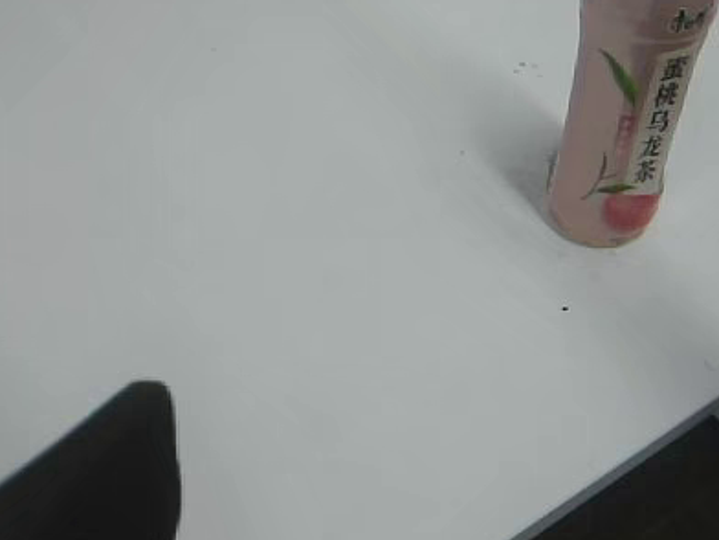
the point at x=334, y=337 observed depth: 46.7 cm
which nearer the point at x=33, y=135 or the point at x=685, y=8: The point at x=685, y=8
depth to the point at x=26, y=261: 51.1 cm
